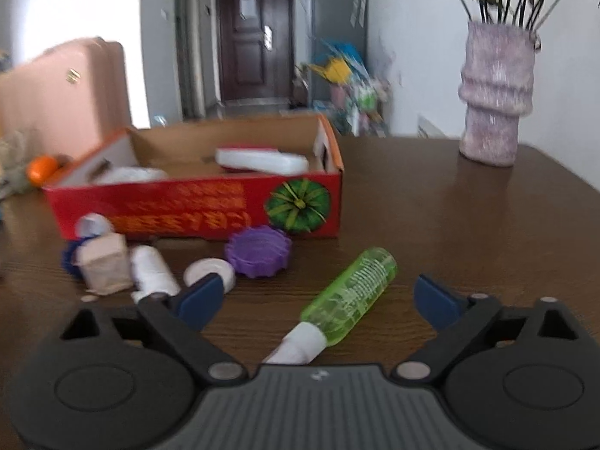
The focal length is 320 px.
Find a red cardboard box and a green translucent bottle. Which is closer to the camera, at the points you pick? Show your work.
Red cardboard box: at (206, 202), depth ~ 28.3 cm
Green translucent bottle: at (337, 309), depth ~ 20.2 cm
Comparison: 20.2 < 28.3
Closer to the camera: green translucent bottle
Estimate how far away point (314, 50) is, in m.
2.797
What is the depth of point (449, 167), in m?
0.485
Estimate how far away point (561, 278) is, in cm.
24.4
